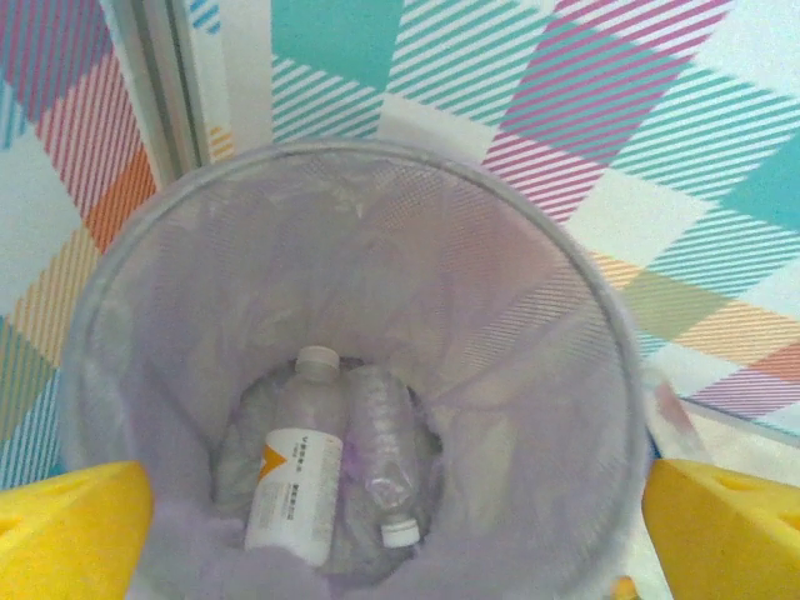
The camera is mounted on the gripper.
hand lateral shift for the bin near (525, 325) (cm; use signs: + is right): +8
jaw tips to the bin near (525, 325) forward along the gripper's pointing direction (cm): 20
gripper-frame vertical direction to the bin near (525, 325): down
